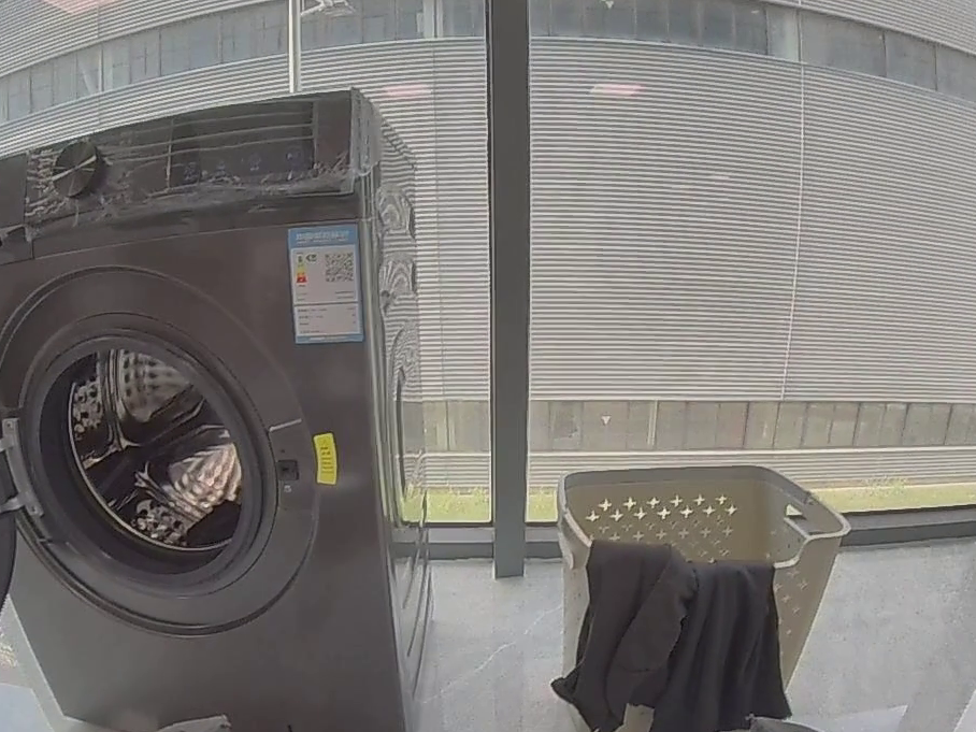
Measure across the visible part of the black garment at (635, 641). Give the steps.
Actual size ~ 10.9 cm
Opposite edges: (581, 627), (672, 652)
Size in pixels = sqrt((672 - 581)**2 + (652 - 627)**2) = 94 px
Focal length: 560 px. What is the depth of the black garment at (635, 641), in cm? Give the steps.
Distance = focal length * actual size / size in pixels = 560 * 10.9 / 94 = 64.9 cm
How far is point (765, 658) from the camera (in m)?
0.642
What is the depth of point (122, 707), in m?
0.712
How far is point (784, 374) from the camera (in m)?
1.186
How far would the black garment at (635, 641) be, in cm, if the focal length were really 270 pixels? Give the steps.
Distance = focal length * actual size / size in pixels = 270 * 10.9 / 94 = 31.3 cm
